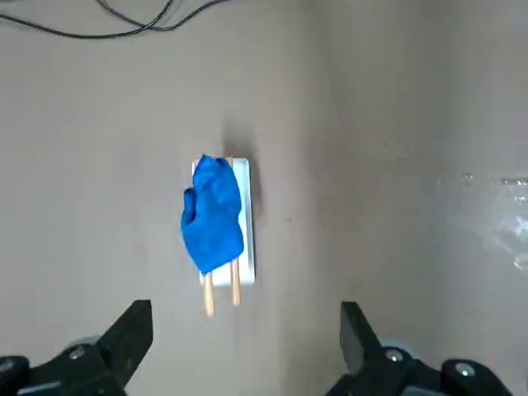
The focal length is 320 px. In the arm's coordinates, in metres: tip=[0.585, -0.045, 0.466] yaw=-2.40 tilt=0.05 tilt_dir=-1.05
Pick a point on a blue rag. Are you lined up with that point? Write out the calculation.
Blue rag: at (211, 231)
Spot straight below the gripper: (262, 209)
Error right in the picture ≈ -0.069 m
Error up in the picture ≈ -0.013 m
Picture right, in the arm's axes = (cos(yaw), sin(yaw)) = (cos(-2.40), sin(-2.40)) = (-0.737, -0.675)
Picture up, in the arm's axes = (-sin(yaw), cos(yaw)) = (0.675, -0.737)
Move = error right × picture right + error up × picture up = -0.069 × (-0.737, -0.675) + (-0.013) × (0.675, -0.737) = (0.042, 0.056) m
New position = tip + move = (0.585, -0.045) + (0.042, 0.056) = (0.627, 0.011) m
Distance to move = √(0.042² + 0.056²) = 0.070 m
Lined up (within 0.02 m)? 0.070 ≥ 0.02, so no
